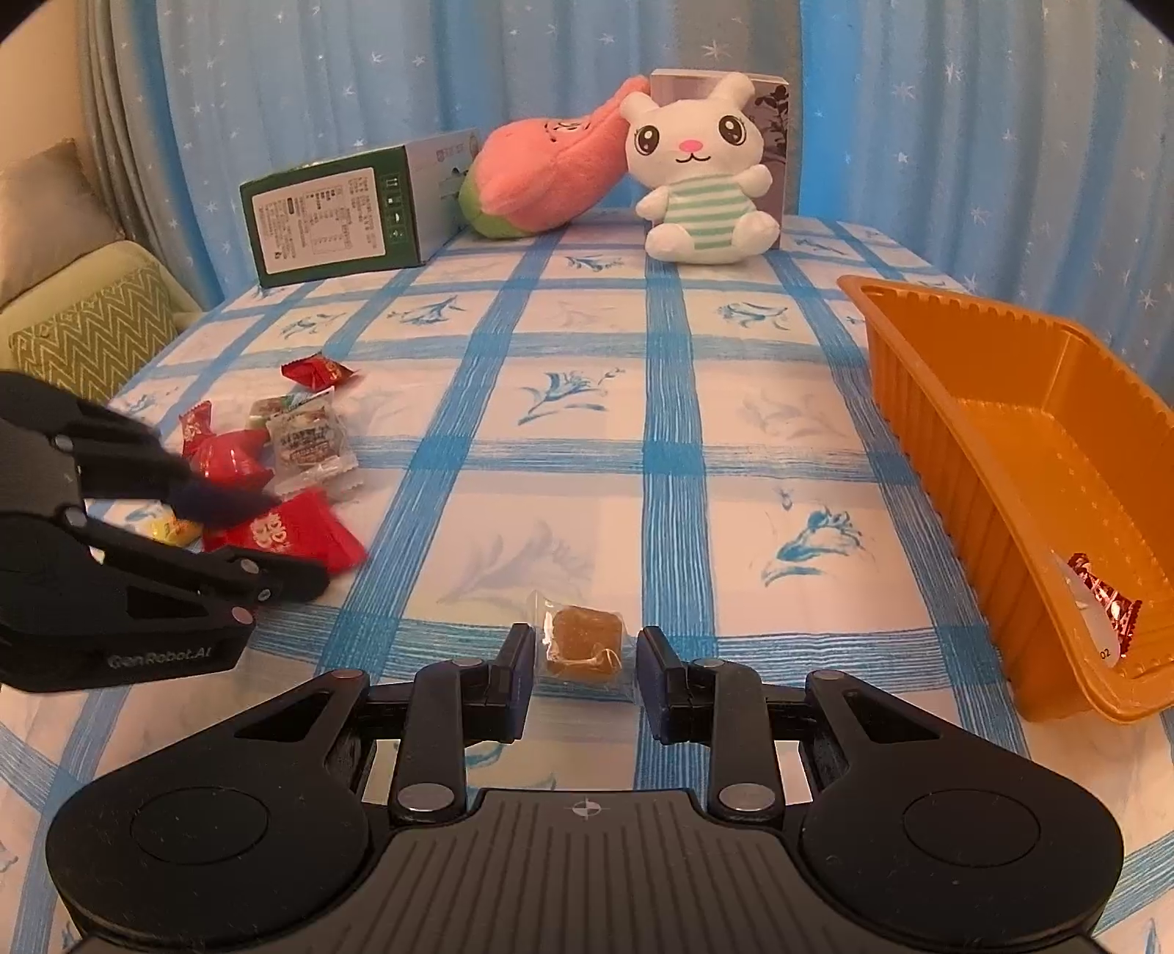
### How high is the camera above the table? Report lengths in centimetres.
16.5 centimeters

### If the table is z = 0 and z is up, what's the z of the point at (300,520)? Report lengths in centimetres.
2.2 centimeters

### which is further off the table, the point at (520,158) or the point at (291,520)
the point at (520,158)

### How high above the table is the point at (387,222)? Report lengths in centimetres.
5.0 centimeters

